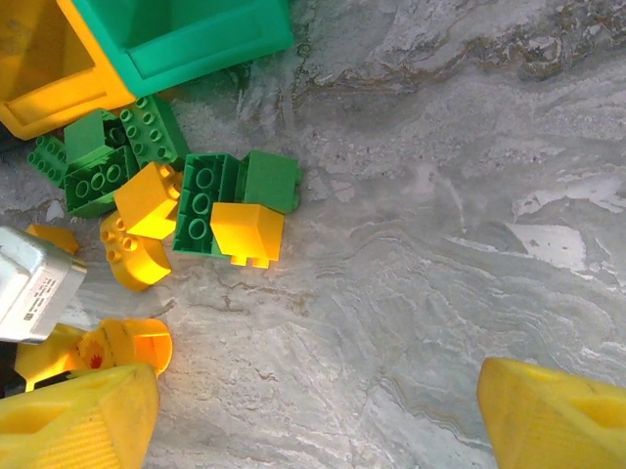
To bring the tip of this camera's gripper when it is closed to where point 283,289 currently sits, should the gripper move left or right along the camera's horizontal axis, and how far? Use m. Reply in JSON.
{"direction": "left", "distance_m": 0.020}

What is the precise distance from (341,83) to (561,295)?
0.169 m

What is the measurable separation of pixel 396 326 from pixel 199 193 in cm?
14.9

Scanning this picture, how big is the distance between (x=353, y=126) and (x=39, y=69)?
0.917ft

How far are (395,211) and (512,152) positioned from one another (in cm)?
6.6

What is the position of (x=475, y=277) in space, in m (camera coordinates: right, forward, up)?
(0.082, 0.193, -0.022)

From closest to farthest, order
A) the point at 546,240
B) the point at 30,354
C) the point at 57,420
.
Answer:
the point at 57,420, the point at 546,240, the point at 30,354

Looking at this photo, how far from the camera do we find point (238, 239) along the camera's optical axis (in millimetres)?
220

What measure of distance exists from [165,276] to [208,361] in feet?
0.222

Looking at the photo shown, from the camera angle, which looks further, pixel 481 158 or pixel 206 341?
pixel 206 341

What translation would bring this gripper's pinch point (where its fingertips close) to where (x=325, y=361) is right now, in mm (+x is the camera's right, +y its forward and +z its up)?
(5, 122, -36)

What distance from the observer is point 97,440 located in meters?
0.070

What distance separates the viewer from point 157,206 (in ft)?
0.780

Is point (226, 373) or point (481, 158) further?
point (226, 373)

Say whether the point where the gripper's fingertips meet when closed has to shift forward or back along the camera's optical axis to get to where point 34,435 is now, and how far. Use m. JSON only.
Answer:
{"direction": "back", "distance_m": 0.033}

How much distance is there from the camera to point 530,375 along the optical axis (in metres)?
0.079

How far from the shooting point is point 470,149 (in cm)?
20.3

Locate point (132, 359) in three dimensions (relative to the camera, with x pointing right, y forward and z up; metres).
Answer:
(-0.111, 0.230, -0.075)

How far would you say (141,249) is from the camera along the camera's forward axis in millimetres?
254

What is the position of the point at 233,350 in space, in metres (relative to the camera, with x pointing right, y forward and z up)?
(-0.051, 0.238, -0.072)

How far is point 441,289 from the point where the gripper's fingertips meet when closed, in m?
0.124

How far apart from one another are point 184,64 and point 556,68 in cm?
21.4

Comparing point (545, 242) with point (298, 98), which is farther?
point (298, 98)

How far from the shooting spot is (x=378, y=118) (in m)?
0.225

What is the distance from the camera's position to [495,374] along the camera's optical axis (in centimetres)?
8.6

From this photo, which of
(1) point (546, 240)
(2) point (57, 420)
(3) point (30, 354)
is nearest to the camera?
(2) point (57, 420)

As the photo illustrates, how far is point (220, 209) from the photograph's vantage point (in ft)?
0.718
